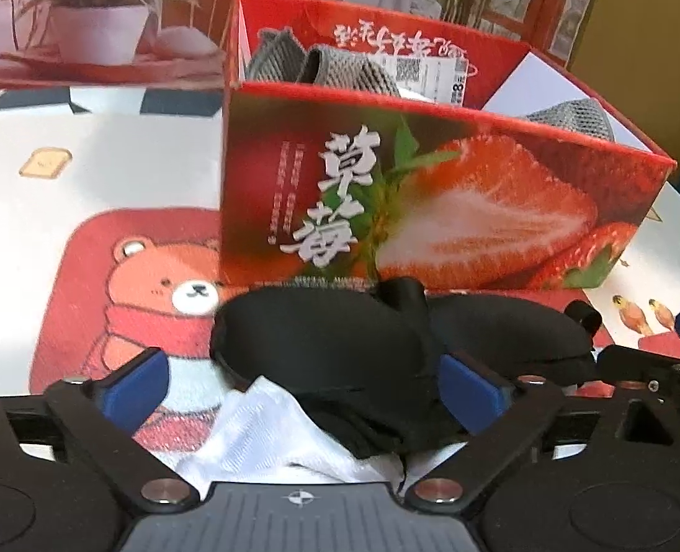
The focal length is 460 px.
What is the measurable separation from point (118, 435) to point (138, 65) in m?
0.60

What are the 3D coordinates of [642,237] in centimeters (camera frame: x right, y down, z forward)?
(32.1, -3.3, 40.8)

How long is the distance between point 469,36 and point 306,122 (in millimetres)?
281

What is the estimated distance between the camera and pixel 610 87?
2.017 feet

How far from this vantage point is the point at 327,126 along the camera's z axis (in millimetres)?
198

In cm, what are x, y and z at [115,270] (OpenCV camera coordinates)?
(-13.4, -0.1, 25.1)

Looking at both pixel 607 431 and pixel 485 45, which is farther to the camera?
pixel 485 45

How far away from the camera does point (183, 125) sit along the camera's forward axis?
386mm

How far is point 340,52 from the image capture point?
203 millimetres

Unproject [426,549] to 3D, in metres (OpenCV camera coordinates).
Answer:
(0.012, 0.035, 0.050)

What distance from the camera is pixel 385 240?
25.3 centimetres

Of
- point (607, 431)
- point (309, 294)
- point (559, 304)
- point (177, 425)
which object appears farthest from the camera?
point (559, 304)

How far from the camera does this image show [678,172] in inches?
24.49

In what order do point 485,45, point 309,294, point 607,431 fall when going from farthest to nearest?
point 485,45
point 309,294
point 607,431

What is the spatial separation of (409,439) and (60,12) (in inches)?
24.38

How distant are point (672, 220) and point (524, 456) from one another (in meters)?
0.55

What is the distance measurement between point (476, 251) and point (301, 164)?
0.12m

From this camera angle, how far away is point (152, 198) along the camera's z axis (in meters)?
0.30

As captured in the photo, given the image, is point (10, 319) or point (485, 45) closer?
point (10, 319)

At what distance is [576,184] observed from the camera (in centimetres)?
24.4

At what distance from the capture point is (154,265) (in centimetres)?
26.1

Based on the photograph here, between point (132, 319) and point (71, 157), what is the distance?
181mm
